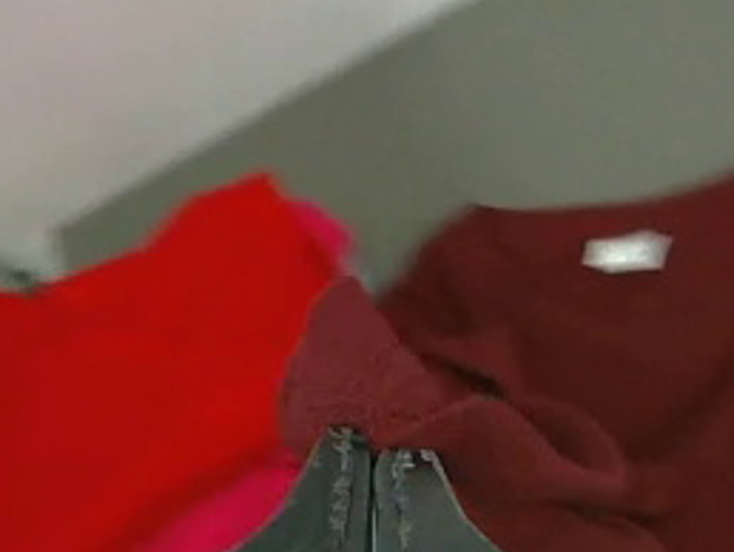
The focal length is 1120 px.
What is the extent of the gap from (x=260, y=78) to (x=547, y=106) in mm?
193

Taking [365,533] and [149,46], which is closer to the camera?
[365,533]

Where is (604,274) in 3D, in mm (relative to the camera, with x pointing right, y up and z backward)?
(130, 0, -612)

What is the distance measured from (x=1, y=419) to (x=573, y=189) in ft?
1.13

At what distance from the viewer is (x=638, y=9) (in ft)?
2.24

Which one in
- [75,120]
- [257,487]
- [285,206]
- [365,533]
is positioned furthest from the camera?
[75,120]

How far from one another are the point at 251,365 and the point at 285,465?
0.178ft

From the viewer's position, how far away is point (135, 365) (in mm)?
594

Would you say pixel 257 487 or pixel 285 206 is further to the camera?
pixel 285 206

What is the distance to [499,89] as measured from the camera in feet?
2.29

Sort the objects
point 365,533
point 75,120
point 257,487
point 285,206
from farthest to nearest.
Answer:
point 75,120, point 285,206, point 257,487, point 365,533

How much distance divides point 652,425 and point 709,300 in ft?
0.24

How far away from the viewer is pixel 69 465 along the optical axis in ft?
1.87

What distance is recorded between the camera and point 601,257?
2.021 ft

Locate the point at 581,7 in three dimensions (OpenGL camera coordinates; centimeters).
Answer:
(13.4, 16.8, -69.9)

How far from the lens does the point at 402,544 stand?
100 millimetres

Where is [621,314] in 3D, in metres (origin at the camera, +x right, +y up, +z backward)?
(0.136, -0.021, -0.597)

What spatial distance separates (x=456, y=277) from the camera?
647mm

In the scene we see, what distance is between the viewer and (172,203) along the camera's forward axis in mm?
766

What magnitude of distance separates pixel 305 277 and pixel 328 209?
0.401 ft

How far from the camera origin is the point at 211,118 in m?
0.76

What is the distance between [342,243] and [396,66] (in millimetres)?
143
